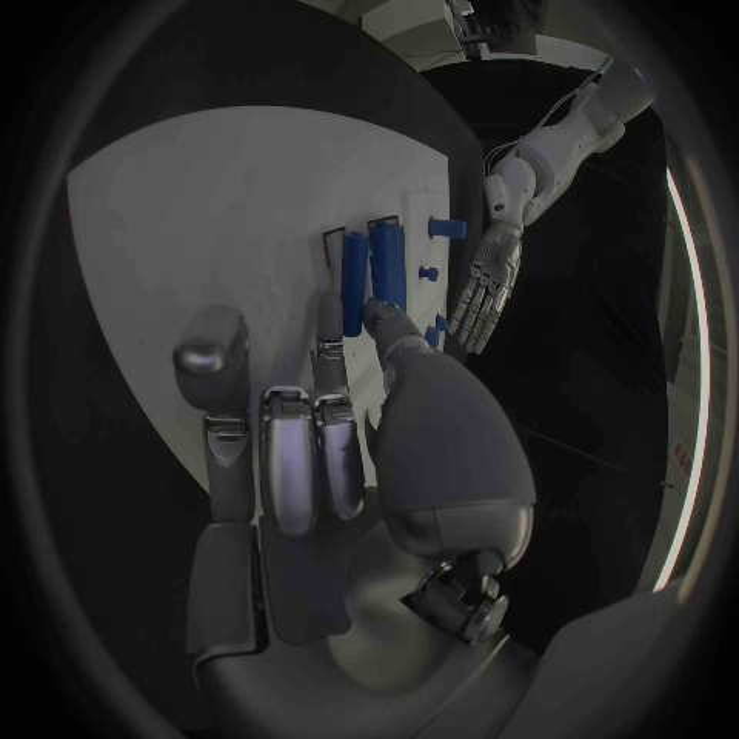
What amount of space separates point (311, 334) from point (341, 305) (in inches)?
1.05

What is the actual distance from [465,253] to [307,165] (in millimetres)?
419

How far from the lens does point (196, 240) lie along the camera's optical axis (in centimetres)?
6.9

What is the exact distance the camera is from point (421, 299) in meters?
0.248

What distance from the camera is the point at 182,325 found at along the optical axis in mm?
73

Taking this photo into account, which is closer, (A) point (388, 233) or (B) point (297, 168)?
(B) point (297, 168)

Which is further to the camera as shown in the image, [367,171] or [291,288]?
[367,171]

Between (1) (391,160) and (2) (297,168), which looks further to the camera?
(1) (391,160)

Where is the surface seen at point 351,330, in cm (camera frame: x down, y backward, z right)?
(-2.0, -13.7, -0.8)

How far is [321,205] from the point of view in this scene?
0.383 ft

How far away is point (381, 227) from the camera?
132 mm

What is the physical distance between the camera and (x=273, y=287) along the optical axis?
0.107 metres

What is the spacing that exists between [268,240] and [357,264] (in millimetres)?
53

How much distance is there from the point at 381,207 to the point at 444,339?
284mm

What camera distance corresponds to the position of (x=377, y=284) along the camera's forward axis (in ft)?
0.480

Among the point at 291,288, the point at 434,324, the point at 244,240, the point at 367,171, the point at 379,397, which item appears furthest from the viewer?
the point at 434,324

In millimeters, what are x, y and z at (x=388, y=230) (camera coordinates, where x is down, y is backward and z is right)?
(-77, -131, 17)

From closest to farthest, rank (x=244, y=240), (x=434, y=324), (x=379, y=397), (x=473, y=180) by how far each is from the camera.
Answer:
(x=244, y=240) < (x=379, y=397) < (x=434, y=324) < (x=473, y=180)

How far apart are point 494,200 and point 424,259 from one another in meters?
0.220

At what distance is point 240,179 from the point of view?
0.251 ft

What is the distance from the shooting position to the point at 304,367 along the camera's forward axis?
137 millimetres

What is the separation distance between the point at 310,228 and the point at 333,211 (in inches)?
0.88

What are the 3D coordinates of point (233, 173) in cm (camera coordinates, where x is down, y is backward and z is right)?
(-7.7, -7.2, -6.5)
